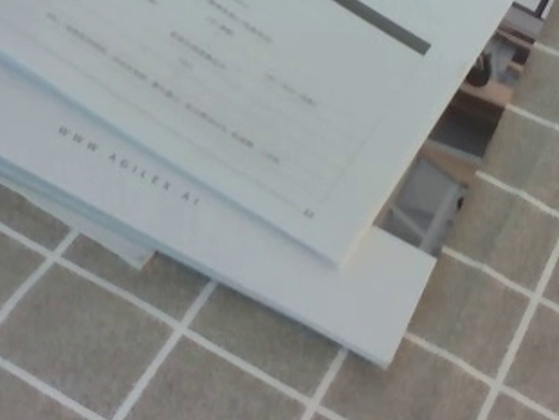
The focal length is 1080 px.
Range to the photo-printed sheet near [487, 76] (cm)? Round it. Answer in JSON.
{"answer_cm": 43}

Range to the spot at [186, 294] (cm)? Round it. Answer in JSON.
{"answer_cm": 36}

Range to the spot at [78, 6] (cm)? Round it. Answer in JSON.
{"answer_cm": 39}

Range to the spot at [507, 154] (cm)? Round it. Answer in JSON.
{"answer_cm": 42}

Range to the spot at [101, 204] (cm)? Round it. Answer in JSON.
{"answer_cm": 36}

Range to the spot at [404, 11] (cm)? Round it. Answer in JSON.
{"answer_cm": 43}

